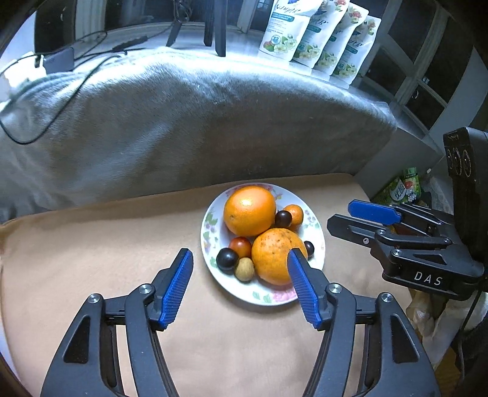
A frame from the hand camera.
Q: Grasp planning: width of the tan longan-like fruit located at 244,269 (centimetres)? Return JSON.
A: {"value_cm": 2.4}
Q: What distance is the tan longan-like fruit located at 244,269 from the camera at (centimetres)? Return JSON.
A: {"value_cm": 21.1}
